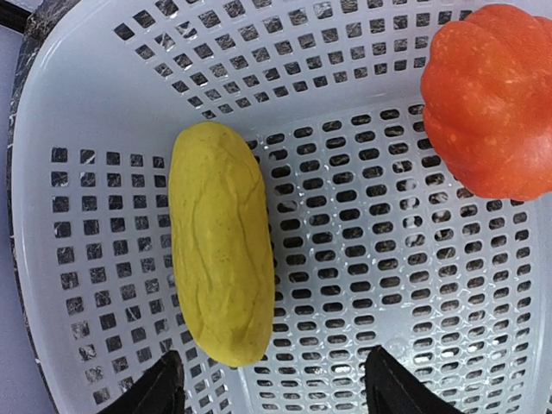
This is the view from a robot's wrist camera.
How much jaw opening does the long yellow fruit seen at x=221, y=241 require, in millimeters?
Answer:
I'd estimate 46 mm.
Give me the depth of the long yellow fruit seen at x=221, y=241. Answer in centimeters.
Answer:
Depth: 11.7 cm.
